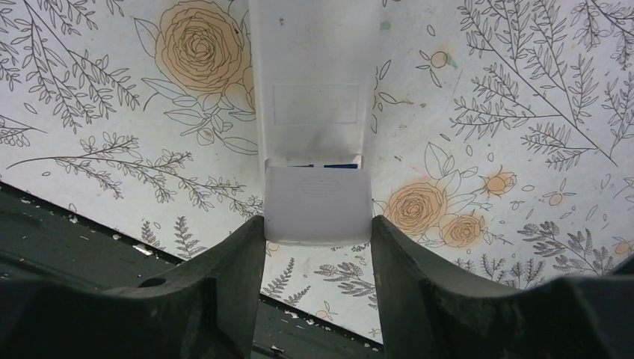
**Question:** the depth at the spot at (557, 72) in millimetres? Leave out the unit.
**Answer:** 170

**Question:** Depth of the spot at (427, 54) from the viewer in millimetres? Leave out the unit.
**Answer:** 158

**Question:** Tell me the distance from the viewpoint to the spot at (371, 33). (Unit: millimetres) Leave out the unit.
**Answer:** 132

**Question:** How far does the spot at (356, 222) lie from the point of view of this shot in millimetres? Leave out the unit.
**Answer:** 144

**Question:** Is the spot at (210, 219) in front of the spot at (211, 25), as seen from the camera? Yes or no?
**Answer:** no

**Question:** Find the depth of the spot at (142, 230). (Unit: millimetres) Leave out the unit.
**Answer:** 184

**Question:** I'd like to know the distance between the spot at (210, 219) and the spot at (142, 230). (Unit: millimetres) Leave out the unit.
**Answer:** 39

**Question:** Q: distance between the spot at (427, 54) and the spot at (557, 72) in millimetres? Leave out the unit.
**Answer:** 75

